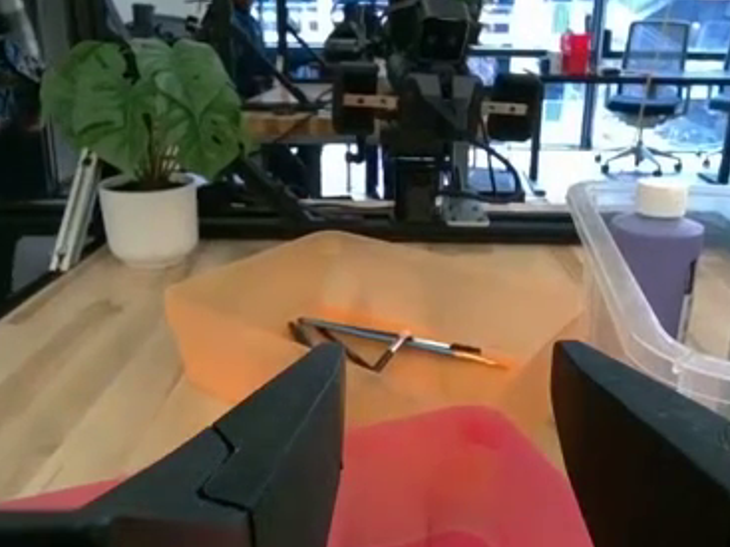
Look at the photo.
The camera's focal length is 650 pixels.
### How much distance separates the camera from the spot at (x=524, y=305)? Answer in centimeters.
48.9 cm

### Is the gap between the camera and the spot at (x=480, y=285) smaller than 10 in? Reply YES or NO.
NO

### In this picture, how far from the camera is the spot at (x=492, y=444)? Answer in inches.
12.1 in

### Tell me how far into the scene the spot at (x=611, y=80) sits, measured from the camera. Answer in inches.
170.1 in

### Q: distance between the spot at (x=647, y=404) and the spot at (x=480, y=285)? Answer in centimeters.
43.5 cm

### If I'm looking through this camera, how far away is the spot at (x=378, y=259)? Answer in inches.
22.3 in

